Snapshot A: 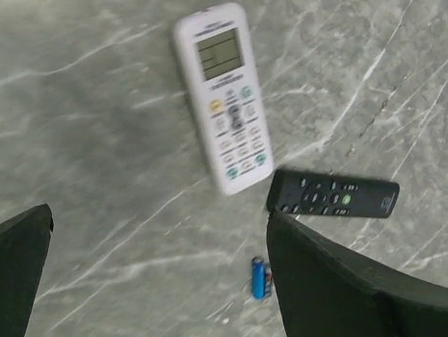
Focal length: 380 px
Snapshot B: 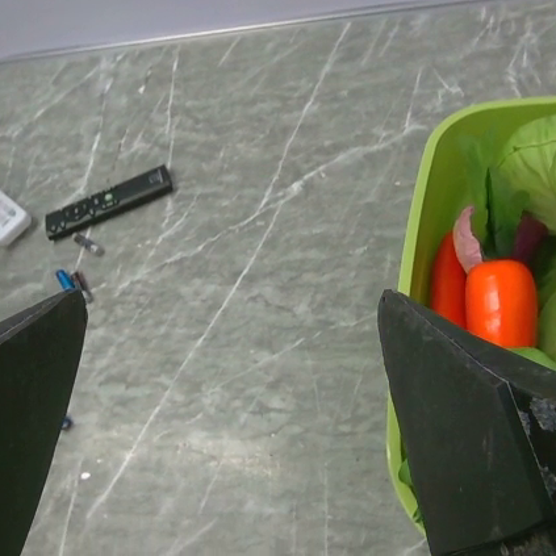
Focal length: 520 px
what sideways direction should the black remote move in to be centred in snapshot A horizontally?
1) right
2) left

2) left

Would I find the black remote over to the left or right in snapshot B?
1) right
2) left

2) left

